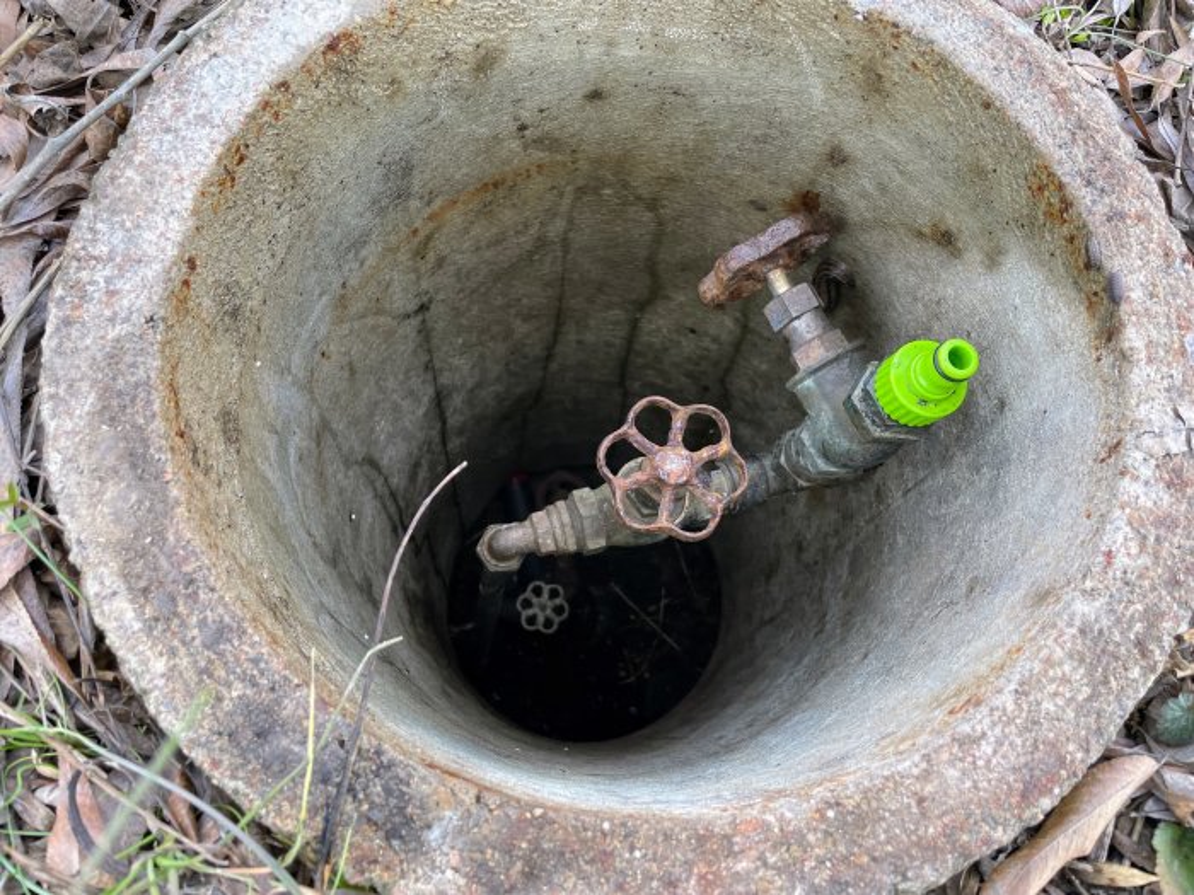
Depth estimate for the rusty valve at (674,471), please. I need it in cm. About 66.0 cm from the camera.
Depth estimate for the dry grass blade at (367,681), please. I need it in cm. About 56.9 cm from the camera.
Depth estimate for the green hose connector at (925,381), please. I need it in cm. About 62.2 cm from the camera.
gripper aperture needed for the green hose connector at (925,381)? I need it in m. Probably around 0.034 m.
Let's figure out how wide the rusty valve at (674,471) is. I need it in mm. Looks like 65 mm.
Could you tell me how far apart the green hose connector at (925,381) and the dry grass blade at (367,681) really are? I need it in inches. Straight line: 10.1 in.
